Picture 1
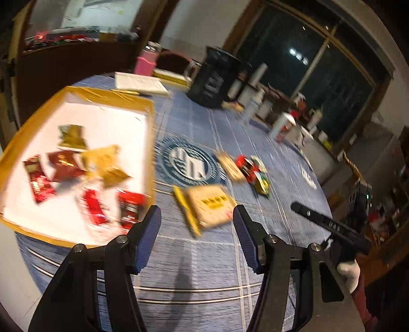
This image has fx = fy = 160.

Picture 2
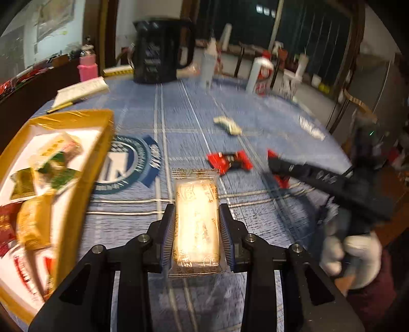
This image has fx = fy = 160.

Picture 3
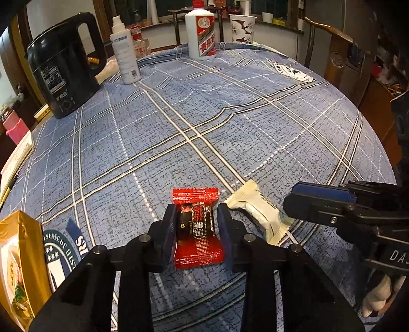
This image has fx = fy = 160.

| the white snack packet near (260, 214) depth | 112 mm |
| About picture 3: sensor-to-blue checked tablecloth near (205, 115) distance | 204 mm |
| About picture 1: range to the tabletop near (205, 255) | 187 mm |
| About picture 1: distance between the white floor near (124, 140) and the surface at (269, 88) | 1641 mm |
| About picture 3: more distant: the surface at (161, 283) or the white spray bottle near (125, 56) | The white spray bottle near (125, 56) |
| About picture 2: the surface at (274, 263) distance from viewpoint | 62 mm |
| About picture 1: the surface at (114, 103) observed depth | 309 mm |
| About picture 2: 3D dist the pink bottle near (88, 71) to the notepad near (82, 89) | 131 mm |
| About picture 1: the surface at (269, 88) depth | 1387 mm |
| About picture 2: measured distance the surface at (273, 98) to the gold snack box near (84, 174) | 661 mm |
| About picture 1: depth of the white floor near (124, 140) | 263 mm |
